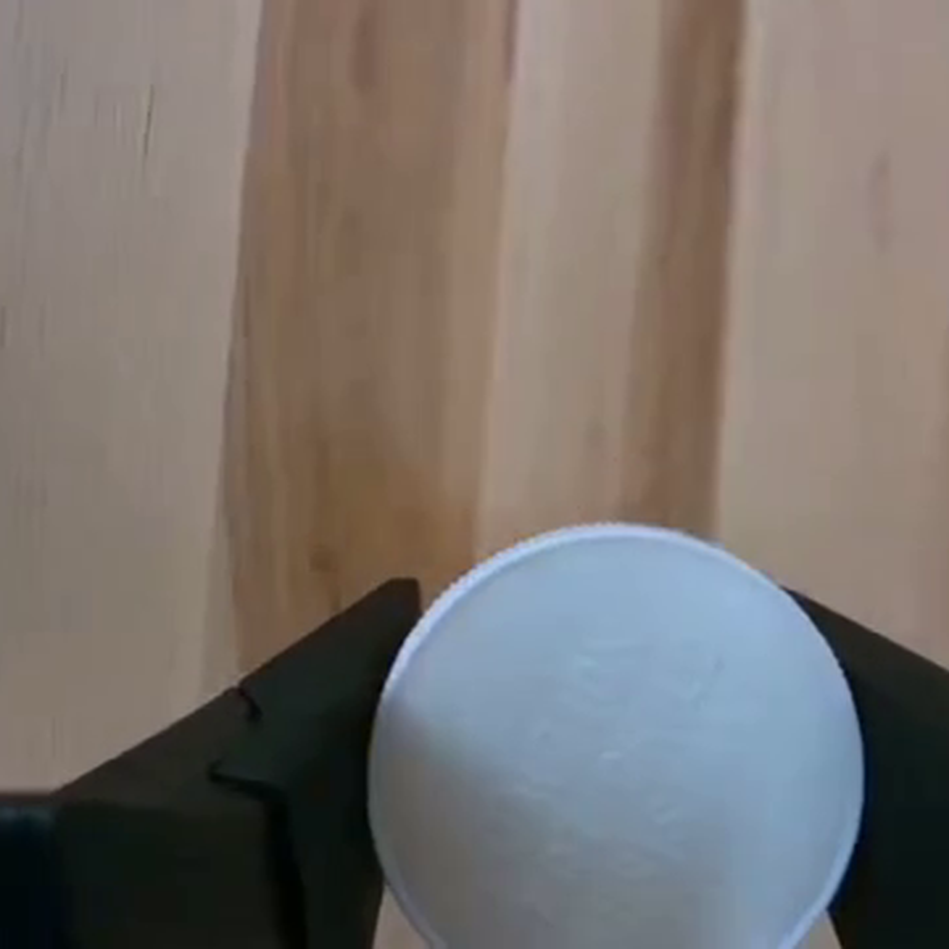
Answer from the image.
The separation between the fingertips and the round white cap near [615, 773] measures 0.032m.
